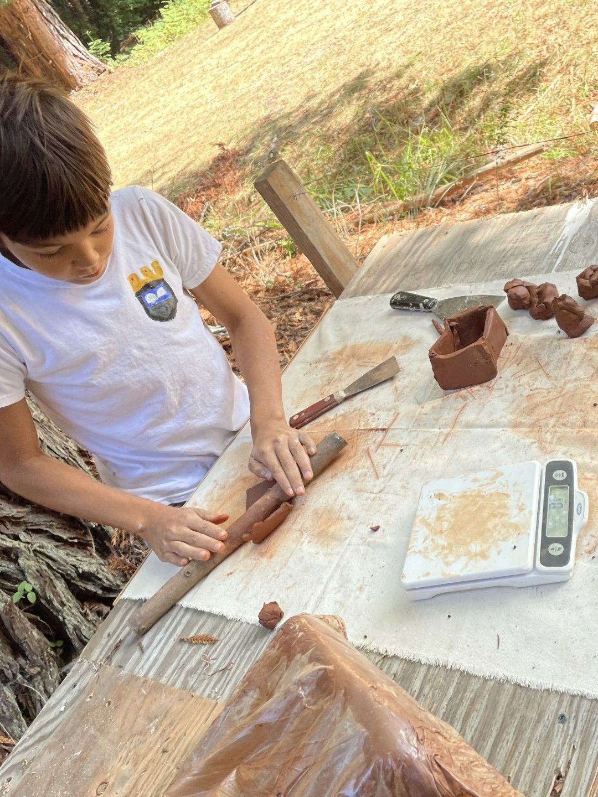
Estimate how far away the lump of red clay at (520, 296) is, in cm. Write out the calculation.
Edges: (503, 287), (536, 287)
Actual size ≈ 8.0 cm
Size in the image = 536 − 503 = 33 px
Focal length ≈ 750 px
Distance = focal length × actual size / size in the image = 750 × 8.0 / 33 = 181.8 cm
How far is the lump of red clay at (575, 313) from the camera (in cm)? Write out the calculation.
Edges: (553, 299), (585, 331)
Actual size ≈ 10.0 cm
Size in the image = √((585 − 553)² + (331 − 299)²) = 45 px
Distance = focal length × actual size / size in the image = 750 × 10.0 / 45 = 166.7 cm
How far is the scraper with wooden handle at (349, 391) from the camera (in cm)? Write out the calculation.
Edges: (291, 427), (398, 363)
Actual size ≈ 30.4 cm
Size in the image = √((398 − 291)² + (427 − 363)²) = 125 px
Distance = focal length × actual size / size in the image = 750 × 30.4 / 125 = 182.4 cm
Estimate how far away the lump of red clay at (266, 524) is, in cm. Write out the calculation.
Edges: (248, 540), (290, 502)
Actual size ≈ 11.7 cm
Size in the image = √((290 − 248)² + (540 − 502)²) = 57 px
Distance = focal length × actual size / size in the image = 750 × 11.7 / 57 = 153.9 cm
